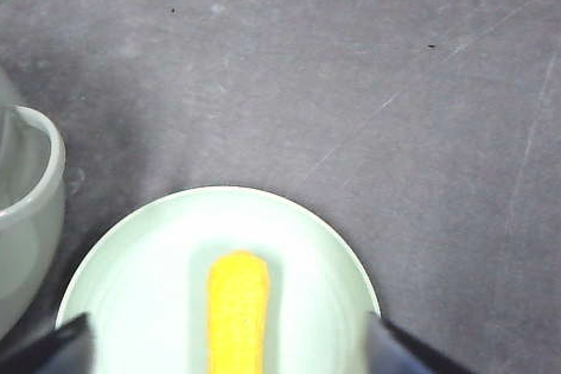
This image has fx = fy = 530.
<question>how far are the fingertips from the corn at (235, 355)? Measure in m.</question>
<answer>approx 0.180m</answer>
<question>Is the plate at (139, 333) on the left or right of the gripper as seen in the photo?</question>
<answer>That's left.</answer>
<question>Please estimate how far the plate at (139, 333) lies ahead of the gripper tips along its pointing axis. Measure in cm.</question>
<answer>The plate at (139, 333) is 18.6cm ahead.</answer>
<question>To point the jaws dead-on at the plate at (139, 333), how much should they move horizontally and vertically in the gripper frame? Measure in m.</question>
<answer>Move the gripper 0.059m left and 0.122m down.</answer>
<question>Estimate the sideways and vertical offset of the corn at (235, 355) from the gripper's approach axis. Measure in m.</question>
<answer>It's 0.004m right and 0.109m down in the gripper's frame.</answer>
